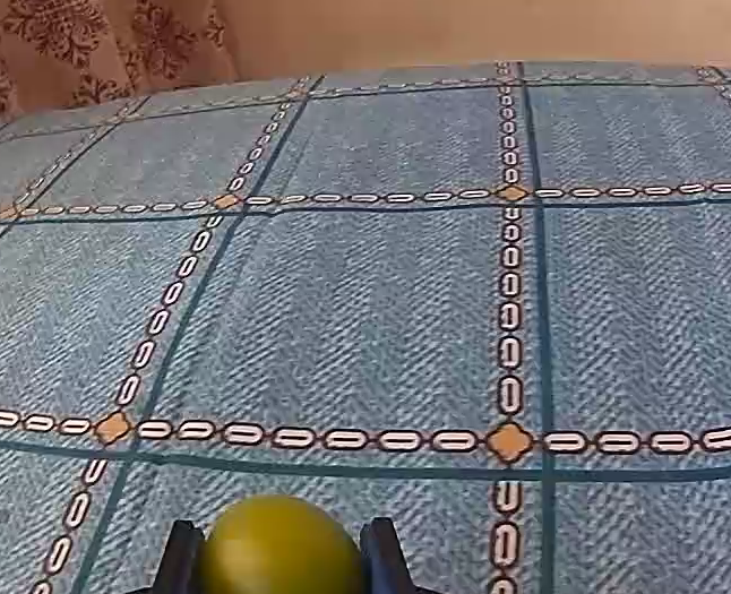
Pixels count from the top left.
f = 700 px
how far away is the green fruit @ 284,579 from point 346,109
1) 81 mm 2) 160 mm 3) 315 mm 4) 620 mm
Answer: 3
How far do you reckon point 465,273 is from point 514,31?
1) 809 mm 2) 444 mm
Answer: 1
For this image, is the camera closer to the green fruit @ 284,579 or not, when compared with point 250,70?
1) No 2) Yes
Answer: 2
depth of point 488,536
1) 790 mm 2) 1707 mm 3) 169 mm 4) 365 mm
Answer: 3
Tell me the distance from the viewpoint to point 636,444.
1) 283 mm 2) 181 mm
Answer: 2
distance camera point 87,5
1) 205 mm 2) 657 mm 3) 367 mm
Answer: 2
